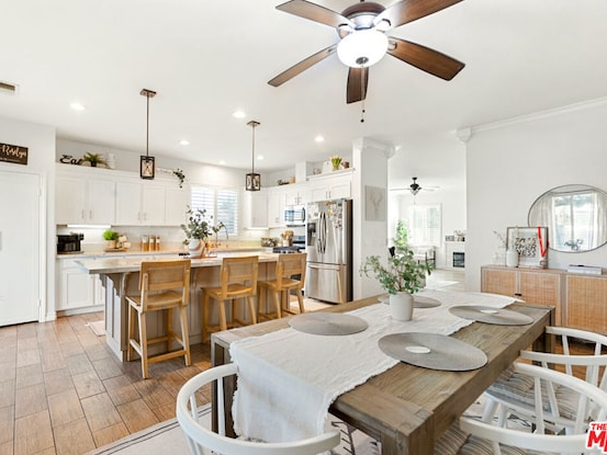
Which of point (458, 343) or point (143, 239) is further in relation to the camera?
point (143, 239)

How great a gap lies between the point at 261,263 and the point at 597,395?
3.19 m

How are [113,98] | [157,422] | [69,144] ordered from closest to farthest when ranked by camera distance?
1. [157,422]
2. [113,98]
3. [69,144]

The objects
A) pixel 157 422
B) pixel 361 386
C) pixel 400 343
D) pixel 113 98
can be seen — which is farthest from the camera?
pixel 113 98

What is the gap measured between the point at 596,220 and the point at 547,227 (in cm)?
42

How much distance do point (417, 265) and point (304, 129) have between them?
3101mm

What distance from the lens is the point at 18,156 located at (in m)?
3.75

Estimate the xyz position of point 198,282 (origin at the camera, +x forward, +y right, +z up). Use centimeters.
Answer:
(330, -115, -60)

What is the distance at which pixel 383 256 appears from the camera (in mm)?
5318

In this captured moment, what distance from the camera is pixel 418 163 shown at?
639 cm

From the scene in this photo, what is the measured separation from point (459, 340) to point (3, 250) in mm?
4923

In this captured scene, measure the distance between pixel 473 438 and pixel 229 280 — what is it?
7.57 feet

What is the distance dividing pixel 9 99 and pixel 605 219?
6473mm

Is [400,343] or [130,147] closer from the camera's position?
[400,343]

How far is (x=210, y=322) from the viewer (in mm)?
3378

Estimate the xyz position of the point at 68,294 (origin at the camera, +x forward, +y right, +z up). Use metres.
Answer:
(4.20, -3.33, -0.95)

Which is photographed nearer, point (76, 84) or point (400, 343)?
point (400, 343)

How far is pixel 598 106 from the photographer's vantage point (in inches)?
137

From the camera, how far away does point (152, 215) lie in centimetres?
532

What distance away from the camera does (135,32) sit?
211 centimetres

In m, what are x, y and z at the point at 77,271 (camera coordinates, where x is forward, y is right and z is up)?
(4.28, -3.26, -0.63)

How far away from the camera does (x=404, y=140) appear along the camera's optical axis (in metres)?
4.90

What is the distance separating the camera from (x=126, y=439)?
5.90 feet
